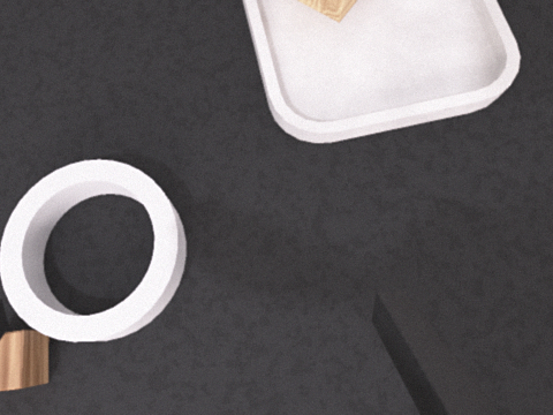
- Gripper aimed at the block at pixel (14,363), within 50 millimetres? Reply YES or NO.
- NO
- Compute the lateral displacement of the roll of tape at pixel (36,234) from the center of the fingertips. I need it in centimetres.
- left 10.0 centimetres
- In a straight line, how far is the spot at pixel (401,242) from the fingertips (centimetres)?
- 16.1 centimetres
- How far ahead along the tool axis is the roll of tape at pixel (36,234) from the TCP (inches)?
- 4.8 inches
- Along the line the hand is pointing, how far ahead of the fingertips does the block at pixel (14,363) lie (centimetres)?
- 6.6 centimetres
